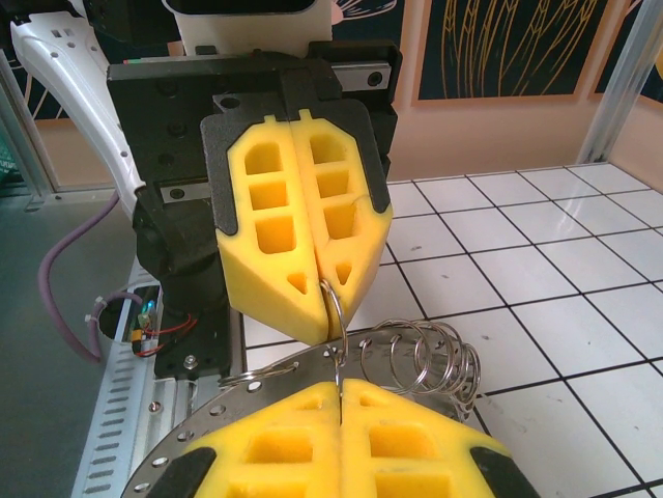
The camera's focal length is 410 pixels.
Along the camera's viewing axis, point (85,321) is 44.1cm out.
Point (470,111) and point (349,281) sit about 71.7cm from each other.
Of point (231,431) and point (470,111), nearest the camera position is point (231,431).
